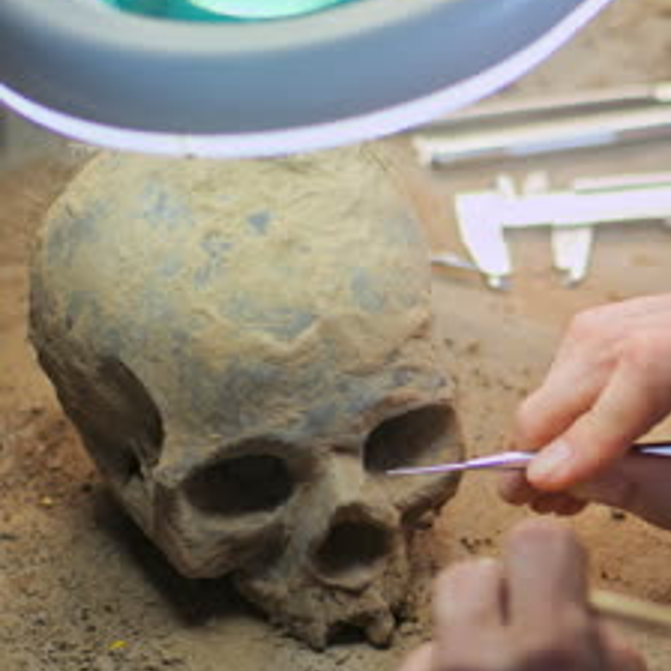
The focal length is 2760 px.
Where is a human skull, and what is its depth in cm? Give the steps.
Location: (253, 369)
Edges: (145, 160), (390, 633)
Size in the image = √((390 − 145)² + (633 − 160)²) = 533 px
Physical size ≈ 17.1 cm
Distance from the camera = focal length × physical size / size in the image = 2760 × 17.1 / 533 = 88.5 cm
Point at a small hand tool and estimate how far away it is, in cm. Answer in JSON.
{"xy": [582, 133], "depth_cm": 120.8}
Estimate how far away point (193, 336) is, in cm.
87.1
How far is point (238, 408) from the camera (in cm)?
87.3
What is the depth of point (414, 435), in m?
0.919
